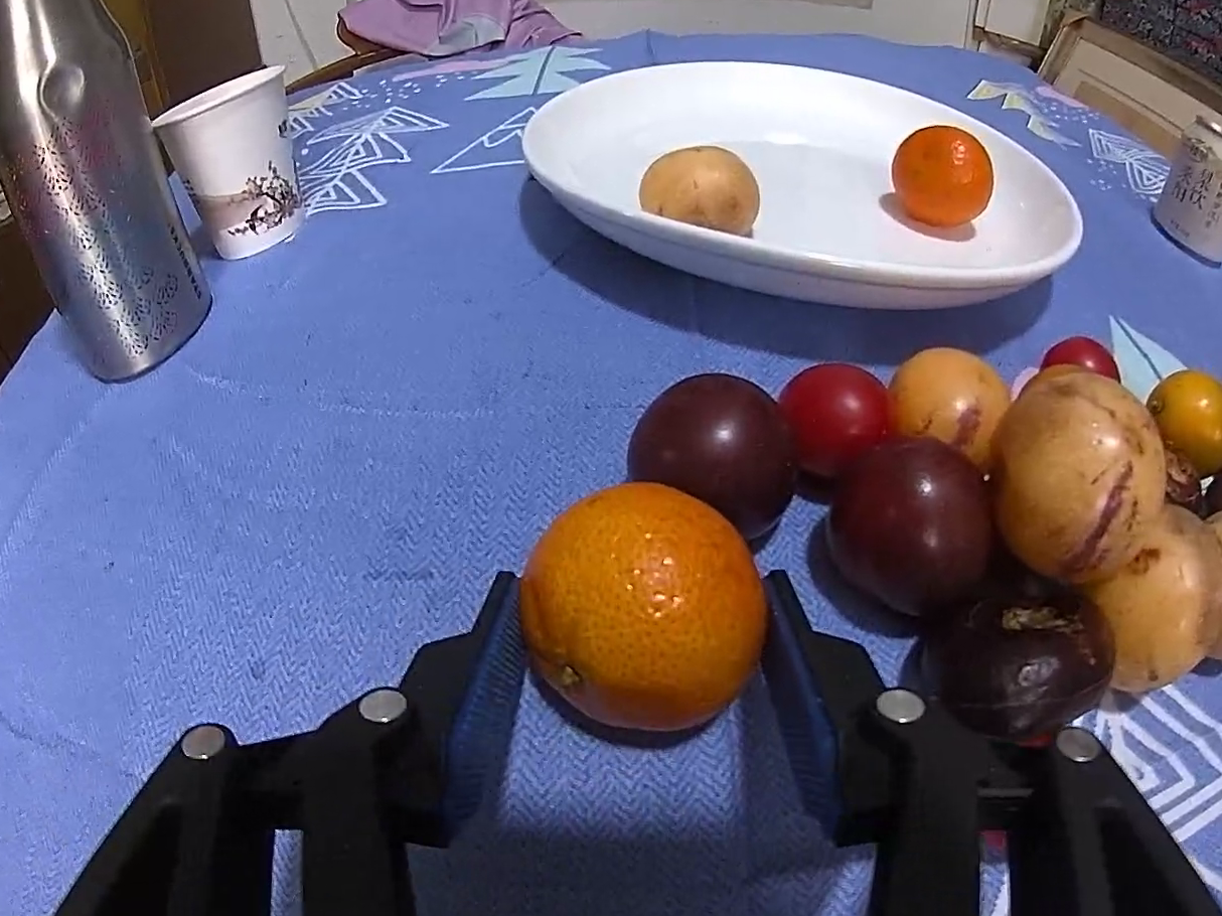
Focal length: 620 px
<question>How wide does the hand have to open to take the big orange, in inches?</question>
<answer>1.8 inches</answer>
